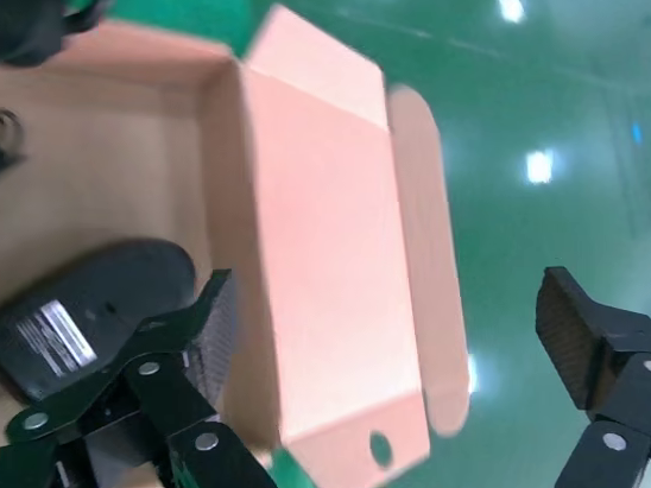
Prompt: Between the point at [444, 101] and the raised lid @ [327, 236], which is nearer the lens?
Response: raised lid @ [327, 236]

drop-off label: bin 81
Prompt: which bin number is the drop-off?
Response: bin 81

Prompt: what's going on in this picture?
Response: An open two-jaw gripper is over an open cardboard box with a black object with a white label inside, on a shiny green surface.

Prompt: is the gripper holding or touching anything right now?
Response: It doesn't look like it's holding anything, the jaws are wide open.

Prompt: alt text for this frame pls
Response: Open gripper above a cardboard box

